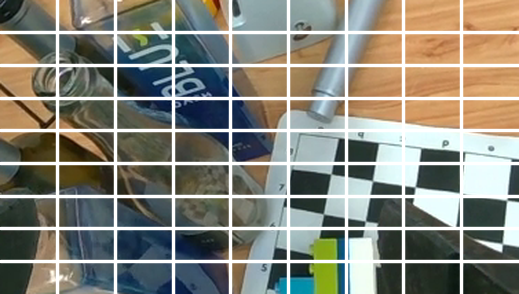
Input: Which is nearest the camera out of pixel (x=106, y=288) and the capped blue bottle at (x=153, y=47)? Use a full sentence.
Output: Depth-wise, of pixel (x=106, y=288) and the capped blue bottle at (x=153, y=47), the nearer is pixel (x=106, y=288).
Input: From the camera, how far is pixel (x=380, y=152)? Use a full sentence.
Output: Seen from the camera, pixel (x=380, y=152) lies at a depth of 54.1 cm.
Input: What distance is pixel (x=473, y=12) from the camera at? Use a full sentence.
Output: Pixel (x=473, y=12) sits 56.5 cm from the camera.
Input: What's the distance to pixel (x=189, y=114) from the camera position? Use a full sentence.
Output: Along the camera's viewing axis, pixel (x=189, y=114) is 44.9 cm out.
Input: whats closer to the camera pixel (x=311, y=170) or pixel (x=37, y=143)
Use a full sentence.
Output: Depth-wise, of pixel (x=311, y=170) and pixel (x=37, y=143), the nearer is pixel (x=37, y=143).
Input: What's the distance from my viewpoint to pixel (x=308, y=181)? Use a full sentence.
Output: The range from the camera to pixel (x=308, y=181) is 54.6 cm.
